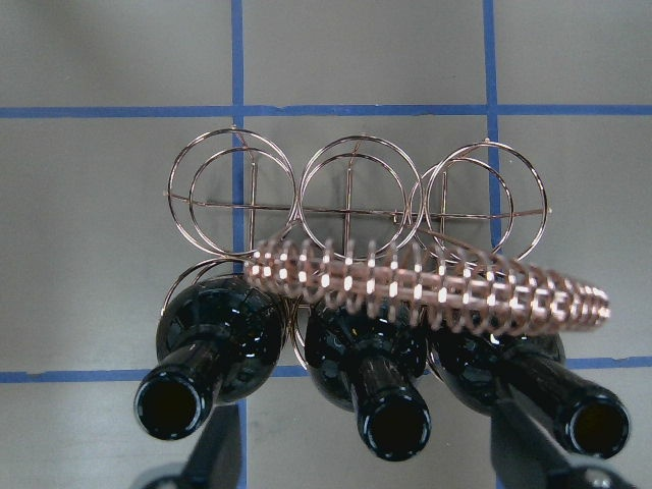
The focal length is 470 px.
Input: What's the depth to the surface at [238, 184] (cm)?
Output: 43.1 centimeters
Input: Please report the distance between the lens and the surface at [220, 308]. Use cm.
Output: 25.8 centimeters
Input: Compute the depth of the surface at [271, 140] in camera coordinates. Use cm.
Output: 43.3 centimeters
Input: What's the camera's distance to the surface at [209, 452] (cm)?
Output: 11.9 centimeters
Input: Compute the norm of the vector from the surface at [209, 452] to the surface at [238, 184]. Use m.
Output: 0.334 meters
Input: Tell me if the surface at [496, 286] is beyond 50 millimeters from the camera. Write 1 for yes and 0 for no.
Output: 1
